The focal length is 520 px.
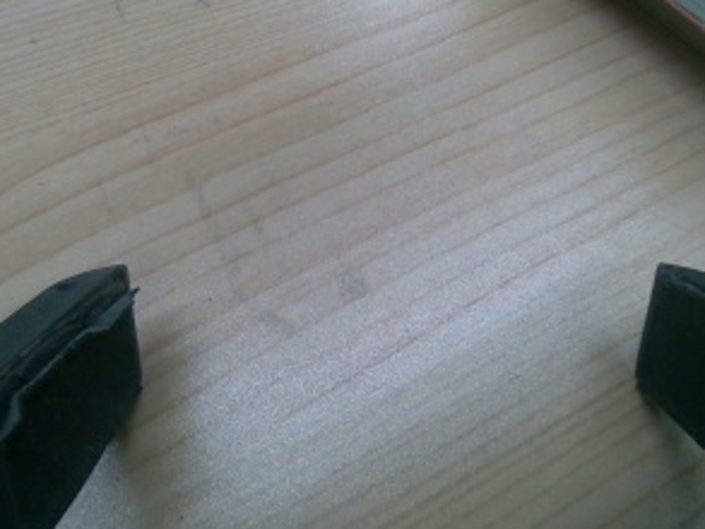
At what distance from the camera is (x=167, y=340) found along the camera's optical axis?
102 mm

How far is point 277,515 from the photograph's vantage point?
89 millimetres

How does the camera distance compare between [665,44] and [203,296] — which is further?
[665,44]

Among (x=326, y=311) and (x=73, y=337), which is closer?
(x=73, y=337)

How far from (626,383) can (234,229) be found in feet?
0.274

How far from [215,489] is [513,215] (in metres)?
0.081

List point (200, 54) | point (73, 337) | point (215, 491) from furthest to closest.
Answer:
1. point (200, 54)
2. point (215, 491)
3. point (73, 337)

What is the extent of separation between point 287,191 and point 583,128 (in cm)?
7.2

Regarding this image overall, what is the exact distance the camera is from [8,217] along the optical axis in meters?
0.112

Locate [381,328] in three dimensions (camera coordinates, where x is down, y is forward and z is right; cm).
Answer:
(1.3, 10.4, 0.6)

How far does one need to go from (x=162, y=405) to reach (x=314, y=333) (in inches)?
1.24

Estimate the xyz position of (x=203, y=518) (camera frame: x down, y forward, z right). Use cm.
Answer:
(4.4, 8.9, -2.6)

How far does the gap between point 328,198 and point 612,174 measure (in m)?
0.065

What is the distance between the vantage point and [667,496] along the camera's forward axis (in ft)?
0.304

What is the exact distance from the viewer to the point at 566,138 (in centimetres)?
12.4

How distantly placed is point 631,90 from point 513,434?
3.59 inches

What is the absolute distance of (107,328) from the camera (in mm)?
73

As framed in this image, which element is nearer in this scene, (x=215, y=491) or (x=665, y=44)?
(x=215, y=491)

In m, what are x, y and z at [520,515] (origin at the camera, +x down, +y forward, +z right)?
(0.043, 0.091, 0.029)

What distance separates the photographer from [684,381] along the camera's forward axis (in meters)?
0.080

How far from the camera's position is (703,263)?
0.112 m

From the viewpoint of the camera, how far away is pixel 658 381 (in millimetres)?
88

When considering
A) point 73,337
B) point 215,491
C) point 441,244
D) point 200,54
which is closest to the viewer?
point 73,337
